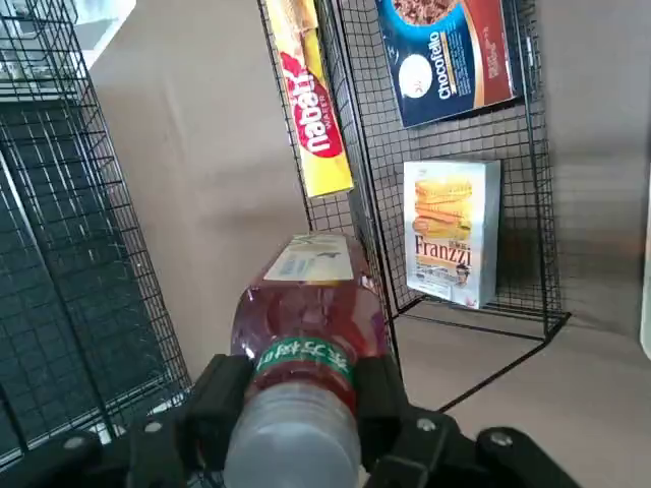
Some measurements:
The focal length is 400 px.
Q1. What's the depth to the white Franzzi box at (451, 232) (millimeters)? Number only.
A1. 424

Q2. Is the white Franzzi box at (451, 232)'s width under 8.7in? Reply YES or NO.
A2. YES

